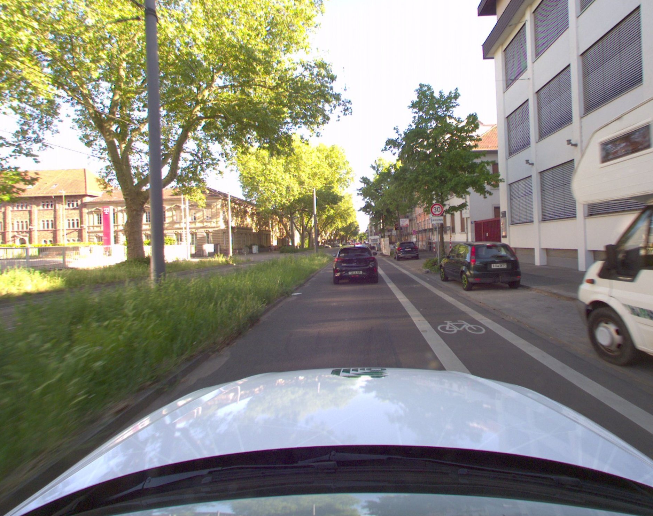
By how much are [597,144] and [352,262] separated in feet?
28.8

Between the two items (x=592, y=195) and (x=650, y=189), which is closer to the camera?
(x=650, y=189)

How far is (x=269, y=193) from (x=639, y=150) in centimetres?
5787

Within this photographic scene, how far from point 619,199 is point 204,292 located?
659cm

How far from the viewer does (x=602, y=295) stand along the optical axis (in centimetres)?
394

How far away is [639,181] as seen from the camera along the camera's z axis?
3093 millimetres

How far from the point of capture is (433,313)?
23.2 ft

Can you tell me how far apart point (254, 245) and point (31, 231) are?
37854 millimetres

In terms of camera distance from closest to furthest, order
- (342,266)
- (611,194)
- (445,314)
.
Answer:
(611,194) < (445,314) < (342,266)

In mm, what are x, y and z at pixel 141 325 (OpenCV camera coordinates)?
(-2358, 851, 4635)

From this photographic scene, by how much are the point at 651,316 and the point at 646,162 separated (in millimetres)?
1557

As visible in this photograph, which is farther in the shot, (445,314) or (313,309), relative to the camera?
(313,309)

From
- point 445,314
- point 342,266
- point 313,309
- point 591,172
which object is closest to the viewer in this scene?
point 591,172

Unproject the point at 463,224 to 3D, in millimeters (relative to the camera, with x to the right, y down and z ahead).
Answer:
(11169, -2711, 26586)

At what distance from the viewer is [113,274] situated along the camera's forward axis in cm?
1685

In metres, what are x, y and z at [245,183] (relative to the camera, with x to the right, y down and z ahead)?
(-13.96, -12.95, 60.06)

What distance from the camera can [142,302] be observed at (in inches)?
202

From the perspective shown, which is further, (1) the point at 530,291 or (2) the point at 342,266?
(2) the point at 342,266

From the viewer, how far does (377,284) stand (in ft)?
39.5

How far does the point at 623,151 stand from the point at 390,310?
4.99 metres

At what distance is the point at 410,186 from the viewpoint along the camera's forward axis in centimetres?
1514

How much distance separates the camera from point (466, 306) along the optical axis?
758 cm

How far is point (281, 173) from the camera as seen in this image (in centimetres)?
5974
